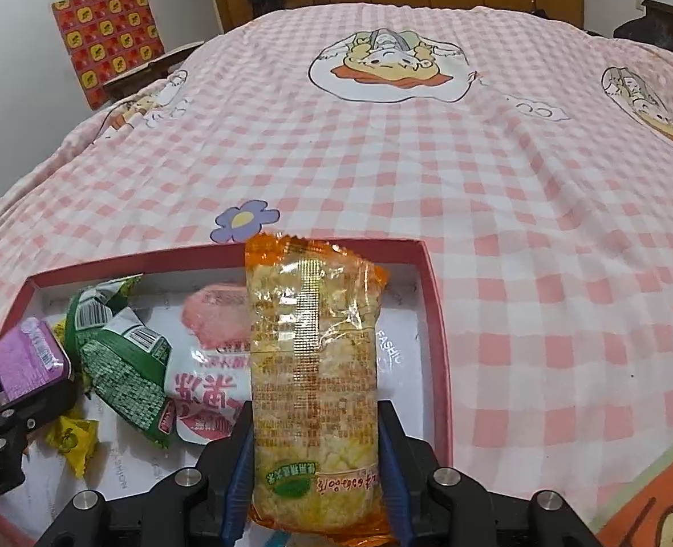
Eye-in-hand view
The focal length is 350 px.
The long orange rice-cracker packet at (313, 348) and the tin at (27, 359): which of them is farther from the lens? the tin
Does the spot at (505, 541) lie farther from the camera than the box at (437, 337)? nope
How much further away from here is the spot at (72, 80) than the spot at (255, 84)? 0.818m
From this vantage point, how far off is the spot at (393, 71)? 0.494m
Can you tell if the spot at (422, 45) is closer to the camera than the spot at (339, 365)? nope
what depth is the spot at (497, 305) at 0.168m
